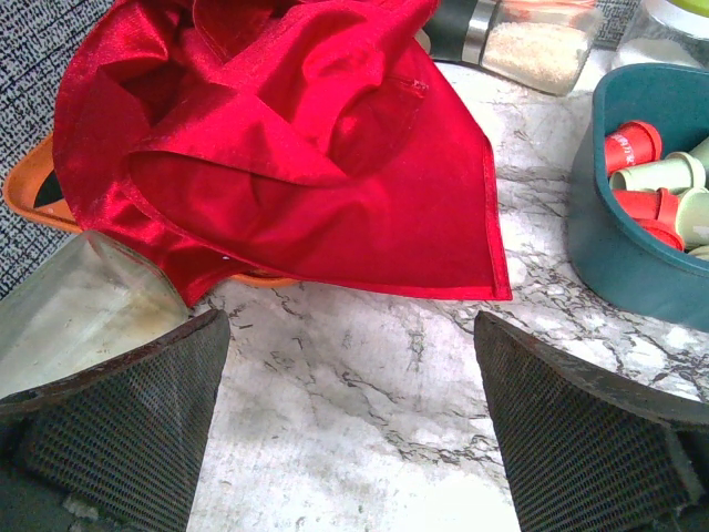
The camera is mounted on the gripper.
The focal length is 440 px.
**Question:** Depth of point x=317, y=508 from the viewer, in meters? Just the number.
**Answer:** 0.188

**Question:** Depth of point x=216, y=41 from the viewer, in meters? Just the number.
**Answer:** 0.257

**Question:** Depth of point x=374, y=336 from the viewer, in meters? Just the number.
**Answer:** 0.234

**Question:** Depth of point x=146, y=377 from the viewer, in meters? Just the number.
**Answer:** 0.091

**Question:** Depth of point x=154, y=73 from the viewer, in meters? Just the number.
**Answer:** 0.286

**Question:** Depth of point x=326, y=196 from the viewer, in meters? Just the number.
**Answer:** 0.260

